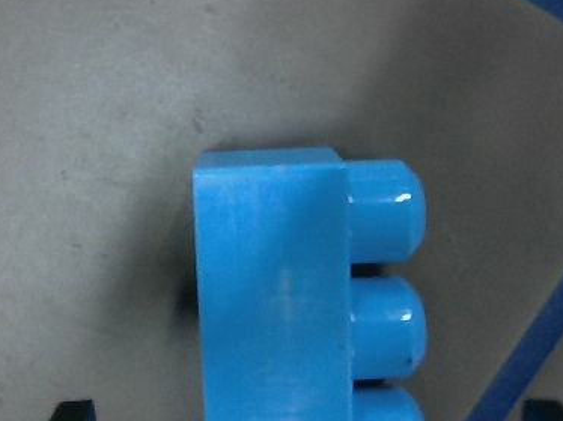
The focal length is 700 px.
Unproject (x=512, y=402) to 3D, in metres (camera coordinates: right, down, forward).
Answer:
(0.068, 0.056, 0.212)

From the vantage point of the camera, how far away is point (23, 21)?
0.182 m

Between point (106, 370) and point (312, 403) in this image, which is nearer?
point (312, 403)

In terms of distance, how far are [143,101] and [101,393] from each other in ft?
0.284

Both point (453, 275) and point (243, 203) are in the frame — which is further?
point (453, 275)

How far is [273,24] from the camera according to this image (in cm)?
18.4

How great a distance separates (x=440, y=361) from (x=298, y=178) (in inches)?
3.16

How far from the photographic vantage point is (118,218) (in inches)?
7.68

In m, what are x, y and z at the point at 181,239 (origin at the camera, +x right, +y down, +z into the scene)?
(-0.028, 0.008, 0.197)

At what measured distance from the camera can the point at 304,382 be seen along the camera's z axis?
176 mm

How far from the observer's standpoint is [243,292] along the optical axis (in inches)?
6.67

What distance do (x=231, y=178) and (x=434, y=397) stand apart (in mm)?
97

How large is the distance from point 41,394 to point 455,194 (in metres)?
0.133

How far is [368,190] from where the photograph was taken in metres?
0.171

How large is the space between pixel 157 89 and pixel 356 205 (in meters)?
0.063

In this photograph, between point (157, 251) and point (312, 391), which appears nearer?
point (312, 391)

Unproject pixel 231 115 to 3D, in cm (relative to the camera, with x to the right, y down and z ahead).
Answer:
(-1.4, -2.6, 19.0)

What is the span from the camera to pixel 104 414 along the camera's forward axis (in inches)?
8.20

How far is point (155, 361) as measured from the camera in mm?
205

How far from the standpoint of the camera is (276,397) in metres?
0.176

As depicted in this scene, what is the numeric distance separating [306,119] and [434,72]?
0.037 meters
